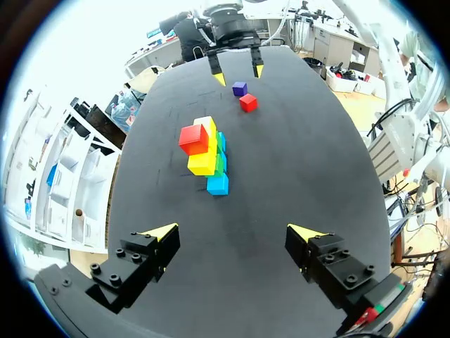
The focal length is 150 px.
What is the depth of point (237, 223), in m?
0.239
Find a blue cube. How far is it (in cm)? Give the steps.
Pixel: (218, 184)
Edge pixels: (217, 177), (217, 195)
Size in the image = 195 - 177 = 18 px
Actual size: about 3.1 cm
Depth = focal length * actual size / size in the image = 150 * 3.1 / 18 = 25.8 cm
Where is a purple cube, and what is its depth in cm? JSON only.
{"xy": [240, 87], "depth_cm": 34.2}
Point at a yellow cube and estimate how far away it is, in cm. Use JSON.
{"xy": [207, 121], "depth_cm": 22.7}
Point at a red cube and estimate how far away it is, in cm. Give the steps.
Pixel: (193, 142)
Edge pixels: (190, 125), (196, 154)
Size in the image = sqrt((196 - 190)^2 + (154 - 125)^2) = 30 px
Actual size: about 3.9 cm
Depth = focal length * actual size / size in the image = 150 * 3.9 / 30 = 19.5 cm
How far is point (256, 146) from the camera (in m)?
0.293
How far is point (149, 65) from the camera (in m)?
2.167
